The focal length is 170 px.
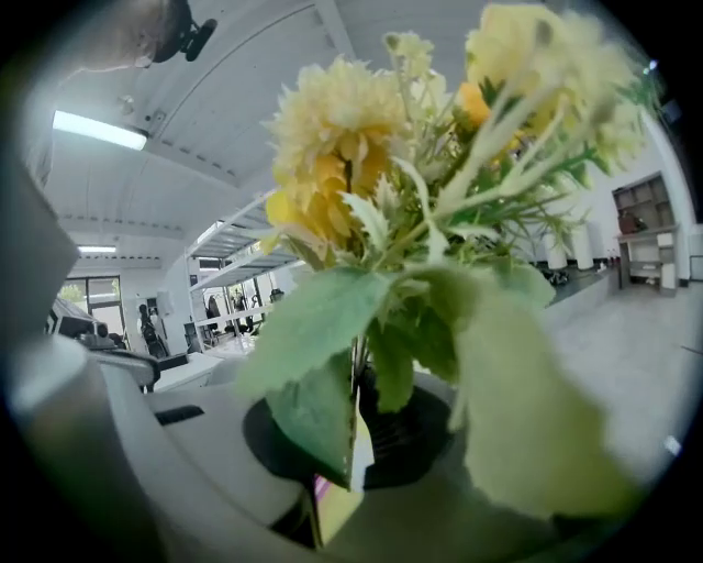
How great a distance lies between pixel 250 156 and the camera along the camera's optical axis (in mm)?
1686

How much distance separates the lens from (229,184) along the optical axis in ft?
5.928

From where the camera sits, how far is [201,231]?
2.419 meters

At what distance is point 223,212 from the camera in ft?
7.234

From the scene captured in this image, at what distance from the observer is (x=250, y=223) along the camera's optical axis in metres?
1.499

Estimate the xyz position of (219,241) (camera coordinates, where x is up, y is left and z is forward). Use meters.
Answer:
(0.424, 1.519, 1.569)

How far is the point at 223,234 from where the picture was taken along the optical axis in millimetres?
1464

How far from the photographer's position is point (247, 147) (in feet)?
5.016

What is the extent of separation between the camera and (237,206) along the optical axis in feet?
7.179

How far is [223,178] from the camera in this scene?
67.49 inches
